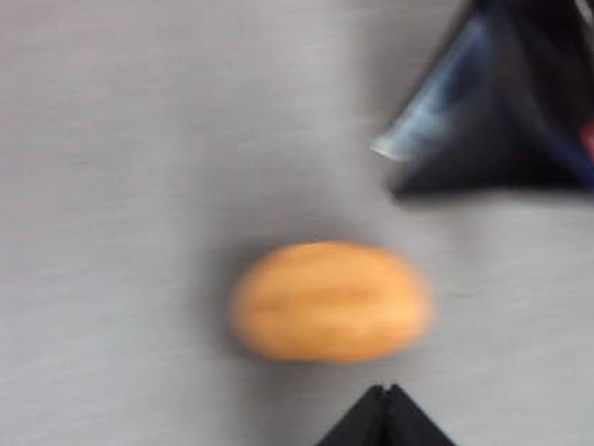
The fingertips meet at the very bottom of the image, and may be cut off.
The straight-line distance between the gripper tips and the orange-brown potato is 18.1 centimeters.
